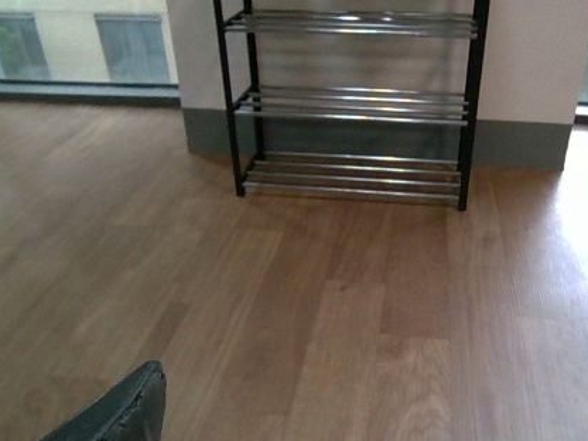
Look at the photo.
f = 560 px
Query: depth of the spot at 369,280
Answer in centimetres.
Result: Approx. 97.2 cm.
Query: Tell me the distance from the viewpoint to the spot at 139,324. Answer in centimetres.
Result: Approx. 90.5 cm.
Query: What depth does the camera see the spot at 89,215 at, in centimetres?
Result: Approx. 122.8 cm.
